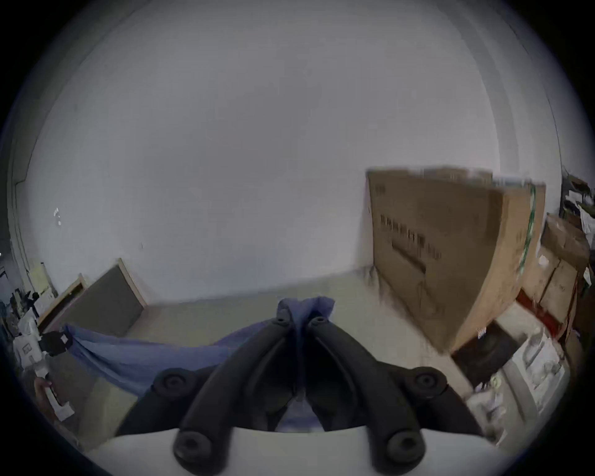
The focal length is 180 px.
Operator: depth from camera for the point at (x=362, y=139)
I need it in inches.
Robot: About 26.1in
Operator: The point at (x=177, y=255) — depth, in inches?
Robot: About 31.2in
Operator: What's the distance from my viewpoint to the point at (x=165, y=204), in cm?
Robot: About 69.8cm
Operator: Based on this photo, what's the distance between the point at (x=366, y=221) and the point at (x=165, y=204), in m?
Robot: About 0.987m
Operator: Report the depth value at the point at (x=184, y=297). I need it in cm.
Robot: About 88.5cm
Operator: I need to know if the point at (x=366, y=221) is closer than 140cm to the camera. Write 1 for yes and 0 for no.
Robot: 1
